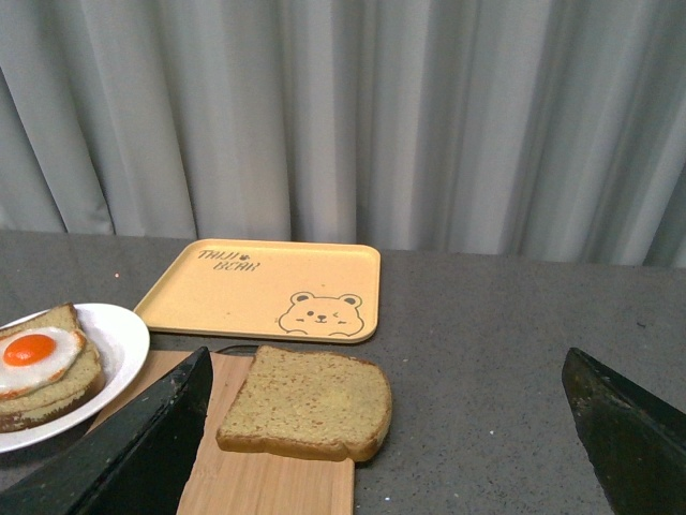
Q: Determine the vector, in millimeters, from the camera's origin to the fried egg, with components along x right, y down, z forward.
A: (-301, 92, 415)
Q: Write the position of the bread slice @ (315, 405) relative to the camera as x, y, z, in millimeters, using the axes x right, y down, z forward.
A: (-25, 129, 388)
